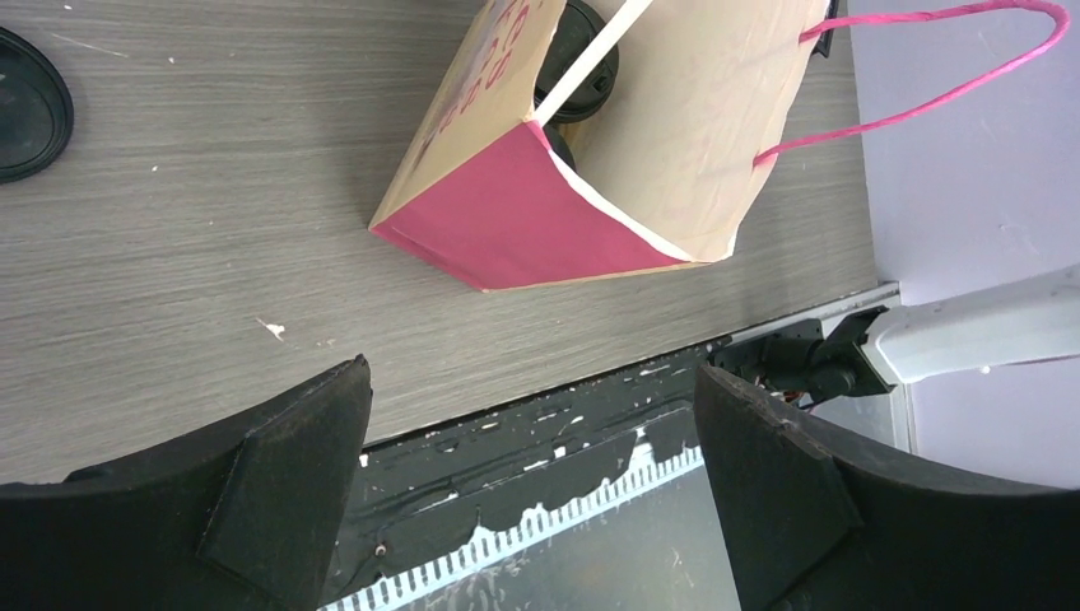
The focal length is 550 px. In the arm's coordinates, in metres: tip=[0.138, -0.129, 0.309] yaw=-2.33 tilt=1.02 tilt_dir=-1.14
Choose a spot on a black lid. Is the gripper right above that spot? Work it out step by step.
Black lid: pixel (35, 98)
Going straight down, the gripper lands at: (326, 345)
Error right in the picture ≈ -0.167 m
Error up in the picture ≈ 0.147 m
Picture right, in the arm's axes = (cos(yaw), sin(yaw)) = (cos(-2.33), sin(-2.33)) = (-0.688, -0.725)
Picture up, in the arm's axes = (-sin(yaw), cos(yaw)) = (0.725, -0.688)
Move = error right × picture right + error up × picture up = -0.167 × (-0.688, -0.725) + 0.147 × (0.725, -0.688) = (0.221, 0.020) m
Goal = tip + move = (0.138, -0.129) + (0.221, 0.020) = (0.359, -0.109) m
Length of the move = √(0.221² + 0.020²) = 0.222 m
Lined up (within 0.02 m)? 0.222 ≥ 0.02, so no
